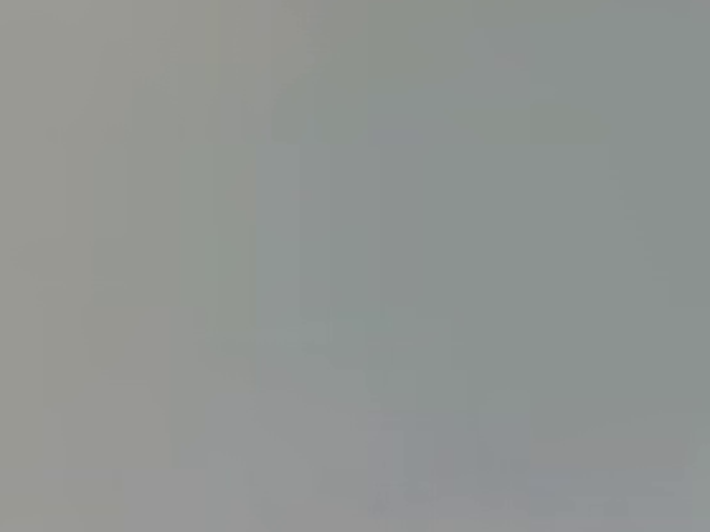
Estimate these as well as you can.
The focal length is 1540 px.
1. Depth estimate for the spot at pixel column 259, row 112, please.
43.5cm.
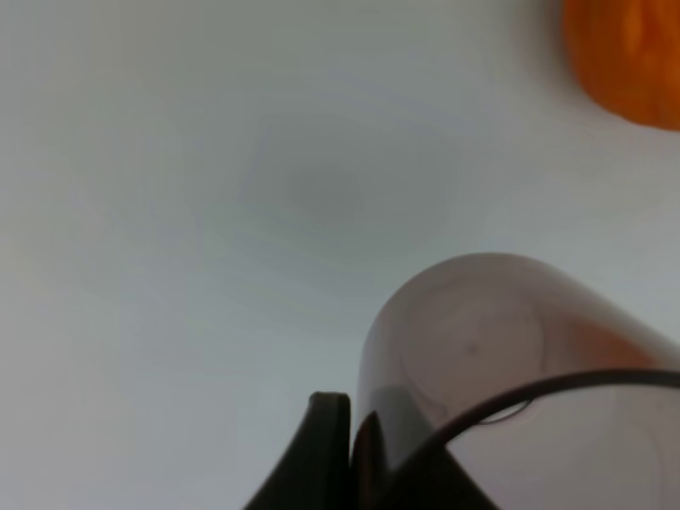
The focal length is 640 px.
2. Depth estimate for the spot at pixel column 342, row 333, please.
24.6cm.
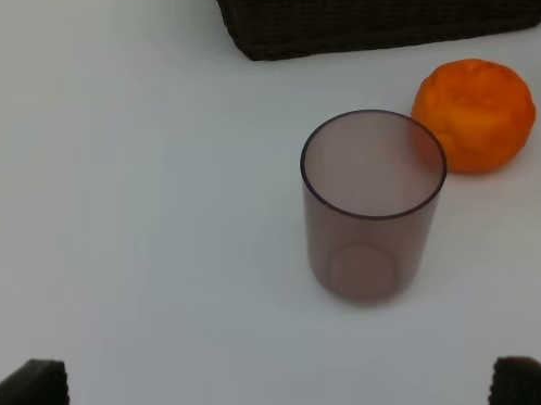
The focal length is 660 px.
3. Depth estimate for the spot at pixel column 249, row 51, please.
50.7cm.
